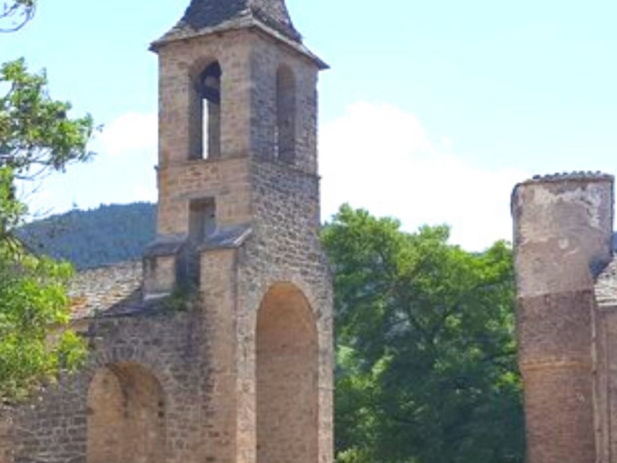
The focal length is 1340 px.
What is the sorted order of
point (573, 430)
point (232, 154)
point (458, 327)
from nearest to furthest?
point (232, 154) < point (573, 430) < point (458, 327)

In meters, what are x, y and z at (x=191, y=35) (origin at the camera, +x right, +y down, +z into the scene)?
(-2.38, -3.98, 27.54)

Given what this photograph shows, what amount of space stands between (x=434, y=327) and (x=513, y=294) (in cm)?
243

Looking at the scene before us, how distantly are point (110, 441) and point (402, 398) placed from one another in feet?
35.4

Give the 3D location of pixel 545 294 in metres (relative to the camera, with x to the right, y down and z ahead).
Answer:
(5.80, 1.55, 32.62)

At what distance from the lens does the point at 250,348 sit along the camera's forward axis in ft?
84.6

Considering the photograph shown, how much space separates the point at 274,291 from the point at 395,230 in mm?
10654

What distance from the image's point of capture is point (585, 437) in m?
31.6

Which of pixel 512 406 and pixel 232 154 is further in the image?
pixel 512 406

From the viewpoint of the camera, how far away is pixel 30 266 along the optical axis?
15.9 meters

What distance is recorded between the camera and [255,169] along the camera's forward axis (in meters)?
26.5

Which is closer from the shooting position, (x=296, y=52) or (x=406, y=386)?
(x=296, y=52)

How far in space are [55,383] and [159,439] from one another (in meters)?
2.38

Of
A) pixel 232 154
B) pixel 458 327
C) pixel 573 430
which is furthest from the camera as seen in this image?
pixel 458 327

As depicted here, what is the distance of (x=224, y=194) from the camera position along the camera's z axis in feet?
87.6

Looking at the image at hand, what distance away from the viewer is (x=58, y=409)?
1051 inches

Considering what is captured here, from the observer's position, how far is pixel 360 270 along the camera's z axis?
1504 inches

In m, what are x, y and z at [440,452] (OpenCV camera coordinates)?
(3.51, 5.86, 35.29)

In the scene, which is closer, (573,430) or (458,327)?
(573,430)

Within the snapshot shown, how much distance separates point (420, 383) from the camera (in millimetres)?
36238

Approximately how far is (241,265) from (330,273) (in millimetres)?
3501

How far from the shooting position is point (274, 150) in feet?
89.9

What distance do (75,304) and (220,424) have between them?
461 centimetres
